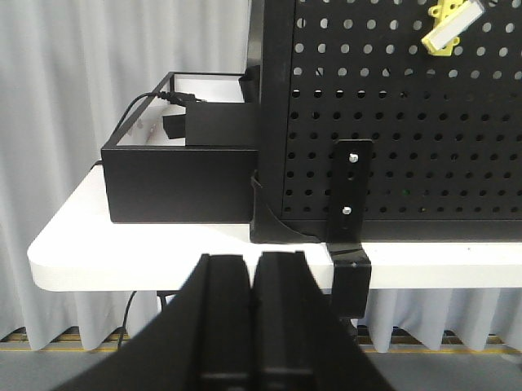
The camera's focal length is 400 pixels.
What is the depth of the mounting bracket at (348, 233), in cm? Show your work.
Real size ≈ 14.8 cm
Edges: (348, 318), (349, 140)
Size in the image = √((349 − 348)² + (318 − 140)²) = 178 px
Depth = focal length × real size / size in the image = 400 × 14.8 / 178 = 33.3 cm
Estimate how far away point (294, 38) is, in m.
0.284
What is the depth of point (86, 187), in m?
0.440
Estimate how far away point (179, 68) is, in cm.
101.2
